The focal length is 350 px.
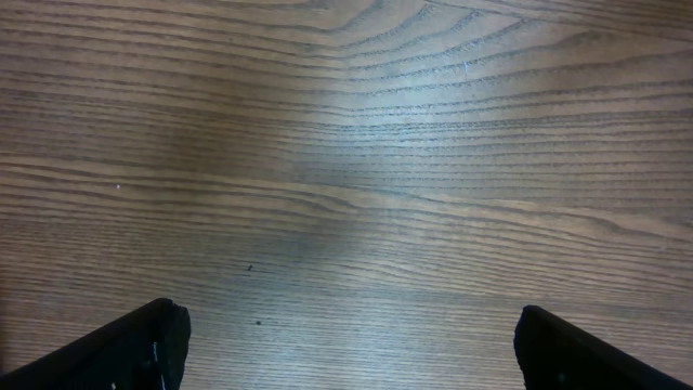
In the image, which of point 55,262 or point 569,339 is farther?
point 55,262

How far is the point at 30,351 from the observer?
0.244m

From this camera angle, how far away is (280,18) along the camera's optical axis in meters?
0.215

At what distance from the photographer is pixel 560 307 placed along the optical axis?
27.0 centimetres

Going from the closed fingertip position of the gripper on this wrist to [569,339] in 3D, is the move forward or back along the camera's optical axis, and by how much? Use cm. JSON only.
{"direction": "back", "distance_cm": 2.1}

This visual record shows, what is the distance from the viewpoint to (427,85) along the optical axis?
9.01 inches

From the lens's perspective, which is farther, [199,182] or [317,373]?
[317,373]

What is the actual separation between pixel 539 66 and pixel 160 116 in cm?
24.8

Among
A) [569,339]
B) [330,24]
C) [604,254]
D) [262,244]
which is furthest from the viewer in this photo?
[604,254]

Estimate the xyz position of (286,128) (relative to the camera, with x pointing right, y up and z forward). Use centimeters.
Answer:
(-4.0, 4.4, 22.7)

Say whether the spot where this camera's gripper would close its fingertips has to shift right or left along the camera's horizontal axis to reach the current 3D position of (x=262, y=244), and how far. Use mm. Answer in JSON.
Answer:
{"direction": "left", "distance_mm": 58}

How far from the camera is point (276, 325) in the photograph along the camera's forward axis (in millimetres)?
254

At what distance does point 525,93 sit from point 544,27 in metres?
0.043

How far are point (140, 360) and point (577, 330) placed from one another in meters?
0.098

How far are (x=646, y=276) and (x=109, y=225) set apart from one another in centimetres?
39.4

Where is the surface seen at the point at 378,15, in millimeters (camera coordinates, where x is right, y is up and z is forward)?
(19, 112, 218)

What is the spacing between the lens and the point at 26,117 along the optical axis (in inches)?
8.46

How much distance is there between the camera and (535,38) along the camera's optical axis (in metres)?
0.228

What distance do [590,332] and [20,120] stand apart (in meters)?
0.428

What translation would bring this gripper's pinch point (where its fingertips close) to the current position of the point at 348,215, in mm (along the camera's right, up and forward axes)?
(1, 21, 147)

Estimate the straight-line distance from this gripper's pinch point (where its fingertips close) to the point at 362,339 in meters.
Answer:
0.182

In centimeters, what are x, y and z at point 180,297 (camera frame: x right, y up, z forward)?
(-11.7, -7.1, 24.5)

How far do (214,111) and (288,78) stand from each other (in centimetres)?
5.1

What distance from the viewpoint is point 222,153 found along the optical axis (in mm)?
227

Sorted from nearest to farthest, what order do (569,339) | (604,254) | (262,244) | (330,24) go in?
(569,339), (330,24), (262,244), (604,254)

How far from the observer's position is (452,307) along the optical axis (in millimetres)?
262
